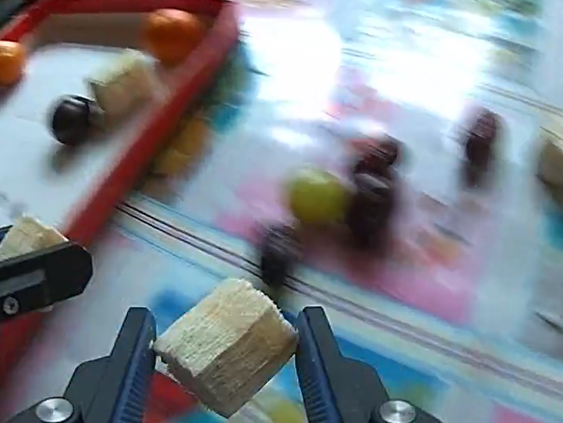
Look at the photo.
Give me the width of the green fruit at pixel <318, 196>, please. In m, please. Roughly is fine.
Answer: I'd estimate 0.03 m.
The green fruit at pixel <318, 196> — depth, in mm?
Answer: 196 mm, roughly.
